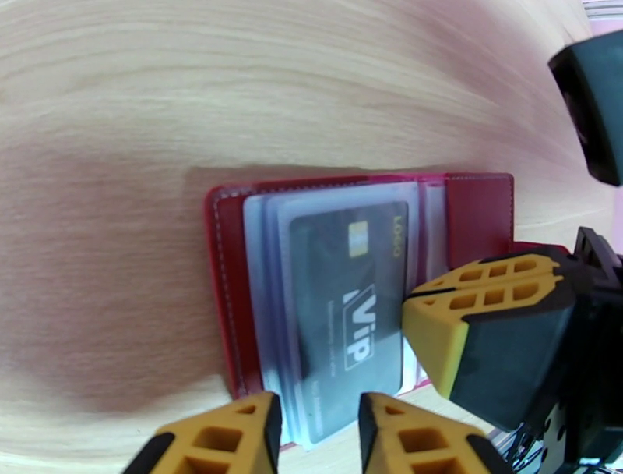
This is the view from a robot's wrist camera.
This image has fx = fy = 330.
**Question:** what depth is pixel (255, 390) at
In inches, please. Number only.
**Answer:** 4.1

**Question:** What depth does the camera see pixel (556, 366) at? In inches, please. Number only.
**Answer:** 3.1

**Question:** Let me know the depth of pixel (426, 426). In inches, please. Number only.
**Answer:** 2.7

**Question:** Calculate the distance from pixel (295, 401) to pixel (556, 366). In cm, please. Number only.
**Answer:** 9.2

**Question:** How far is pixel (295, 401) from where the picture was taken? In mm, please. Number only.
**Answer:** 105

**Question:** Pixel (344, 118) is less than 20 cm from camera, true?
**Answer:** Yes.

